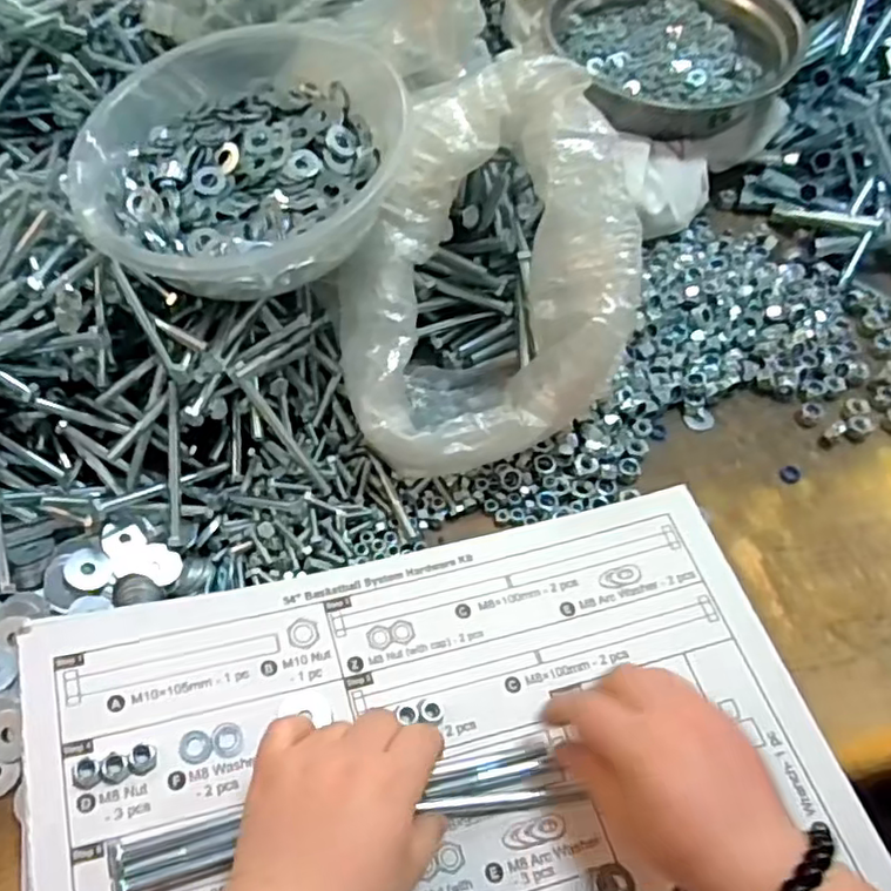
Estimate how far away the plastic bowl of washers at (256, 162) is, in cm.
45.6
